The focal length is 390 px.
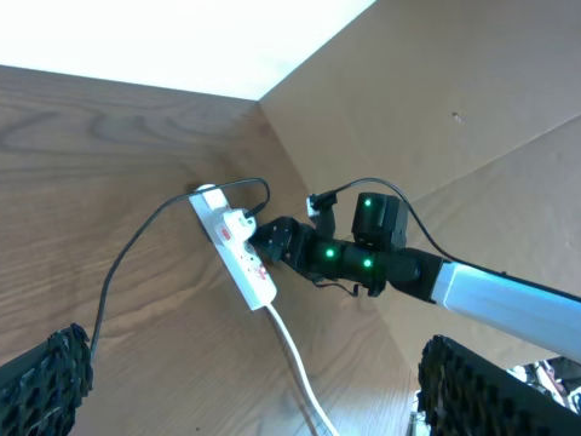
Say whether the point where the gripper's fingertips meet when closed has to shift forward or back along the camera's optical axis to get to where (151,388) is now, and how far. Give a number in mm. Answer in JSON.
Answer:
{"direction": "forward", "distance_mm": 311}

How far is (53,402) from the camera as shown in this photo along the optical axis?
3.09 inches

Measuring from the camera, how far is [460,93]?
81.6cm

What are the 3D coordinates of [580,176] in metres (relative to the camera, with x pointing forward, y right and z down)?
(0.759, 0.527, -0.077)

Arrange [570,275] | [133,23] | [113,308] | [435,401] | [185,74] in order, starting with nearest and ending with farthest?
[435,401]
[113,308]
[133,23]
[185,74]
[570,275]

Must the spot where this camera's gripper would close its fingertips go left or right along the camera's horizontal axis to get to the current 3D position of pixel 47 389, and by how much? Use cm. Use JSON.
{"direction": "left", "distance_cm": 4.0}

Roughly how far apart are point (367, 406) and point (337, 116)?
61.6 cm

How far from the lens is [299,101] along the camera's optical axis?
0.960 meters

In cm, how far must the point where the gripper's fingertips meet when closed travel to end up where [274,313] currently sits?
54.8

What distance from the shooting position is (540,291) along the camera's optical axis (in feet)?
1.384

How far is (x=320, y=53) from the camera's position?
921 mm

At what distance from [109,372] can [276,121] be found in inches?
29.54

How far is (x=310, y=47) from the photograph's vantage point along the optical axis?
0.895 metres

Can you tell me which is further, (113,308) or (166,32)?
(166,32)

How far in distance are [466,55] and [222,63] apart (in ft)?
1.570

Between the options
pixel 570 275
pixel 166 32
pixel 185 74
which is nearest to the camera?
pixel 166 32

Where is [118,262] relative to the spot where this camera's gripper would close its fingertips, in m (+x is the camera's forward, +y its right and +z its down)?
(0.348, -0.192, 0.017)

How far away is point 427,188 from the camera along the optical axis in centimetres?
87.8

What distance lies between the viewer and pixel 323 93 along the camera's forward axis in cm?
93.2

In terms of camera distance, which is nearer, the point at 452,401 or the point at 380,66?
the point at 452,401

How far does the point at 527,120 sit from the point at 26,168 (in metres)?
0.835

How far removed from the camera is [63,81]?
0.513 metres

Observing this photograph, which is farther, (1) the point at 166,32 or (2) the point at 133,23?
(1) the point at 166,32

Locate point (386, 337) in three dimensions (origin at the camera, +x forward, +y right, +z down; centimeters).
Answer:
(95.8, 22.7, 28.4)

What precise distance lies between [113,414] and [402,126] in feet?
2.502

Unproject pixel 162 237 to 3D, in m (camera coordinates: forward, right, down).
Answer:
(0.526, -0.175, 0.027)

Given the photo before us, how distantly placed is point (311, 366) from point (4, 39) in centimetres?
62.4
